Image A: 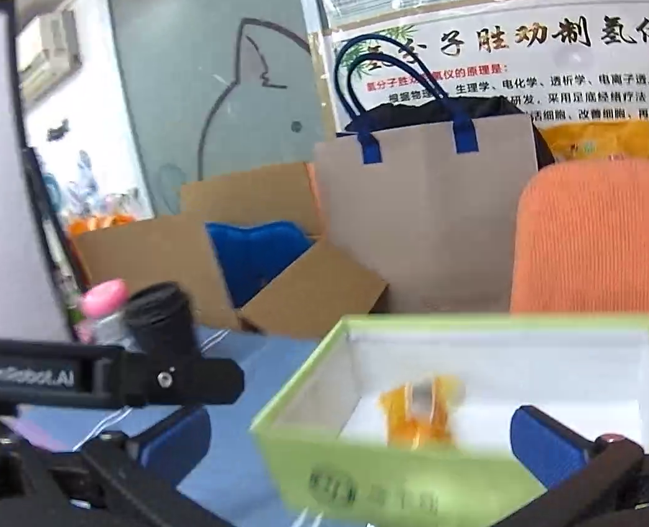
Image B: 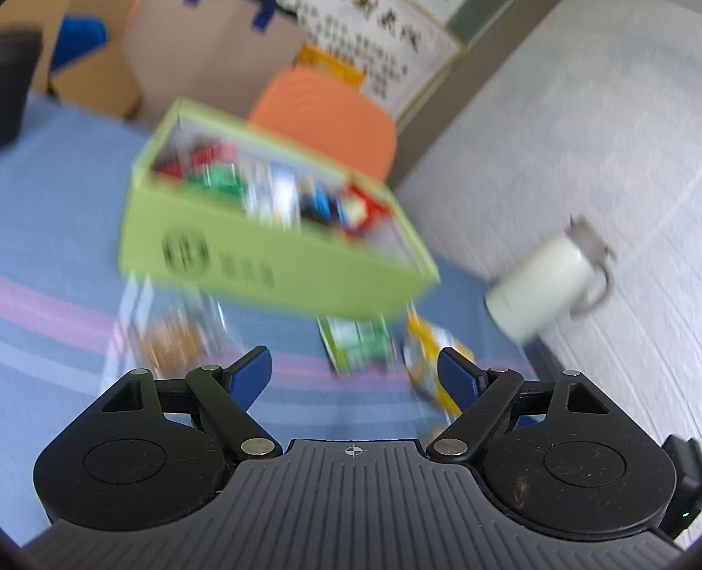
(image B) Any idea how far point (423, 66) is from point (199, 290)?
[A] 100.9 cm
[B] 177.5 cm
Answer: A
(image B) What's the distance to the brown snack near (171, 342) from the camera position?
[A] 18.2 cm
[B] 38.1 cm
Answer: A
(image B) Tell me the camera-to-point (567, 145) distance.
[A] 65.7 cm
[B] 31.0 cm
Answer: A
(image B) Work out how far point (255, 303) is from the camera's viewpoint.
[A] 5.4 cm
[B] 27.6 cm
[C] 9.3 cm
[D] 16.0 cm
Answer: B
